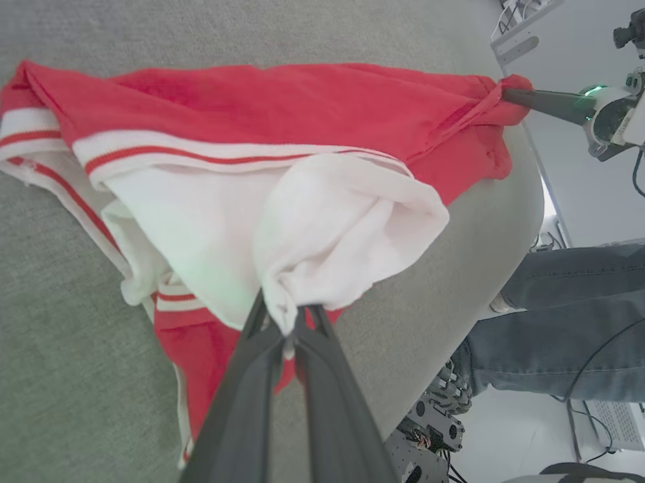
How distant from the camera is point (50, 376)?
12.2 centimetres

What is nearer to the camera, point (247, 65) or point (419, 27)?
point (247, 65)

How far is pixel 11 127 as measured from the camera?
0.125m

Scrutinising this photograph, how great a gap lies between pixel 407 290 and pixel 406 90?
6.70 inches

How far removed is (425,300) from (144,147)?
0.774 ft

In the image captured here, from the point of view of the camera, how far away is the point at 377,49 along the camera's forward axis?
0.308m

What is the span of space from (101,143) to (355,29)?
0.261 metres

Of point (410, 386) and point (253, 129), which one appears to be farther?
point (410, 386)

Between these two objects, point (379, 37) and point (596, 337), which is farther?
point (596, 337)

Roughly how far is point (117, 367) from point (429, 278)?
237 millimetres

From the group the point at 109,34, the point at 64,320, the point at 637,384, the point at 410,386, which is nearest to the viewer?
the point at 64,320

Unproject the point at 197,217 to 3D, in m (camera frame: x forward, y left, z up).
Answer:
(0.135, 0.053, 0.010)

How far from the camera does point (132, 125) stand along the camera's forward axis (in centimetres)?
13.6

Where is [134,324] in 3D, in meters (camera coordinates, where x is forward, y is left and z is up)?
(0.142, 0.085, -0.037)

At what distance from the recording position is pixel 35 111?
0.129 m

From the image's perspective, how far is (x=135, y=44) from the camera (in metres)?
0.170

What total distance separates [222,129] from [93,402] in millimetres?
140

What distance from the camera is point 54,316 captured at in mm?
125

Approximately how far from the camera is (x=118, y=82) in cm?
15.1

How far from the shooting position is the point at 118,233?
0.454 ft

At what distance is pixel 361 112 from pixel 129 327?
21.2 centimetres

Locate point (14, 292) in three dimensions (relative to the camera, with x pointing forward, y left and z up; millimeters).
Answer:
(119, 122, -21)

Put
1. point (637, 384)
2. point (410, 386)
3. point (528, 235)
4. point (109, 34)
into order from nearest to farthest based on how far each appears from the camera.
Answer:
point (109, 34)
point (410, 386)
point (528, 235)
point (637, 384)
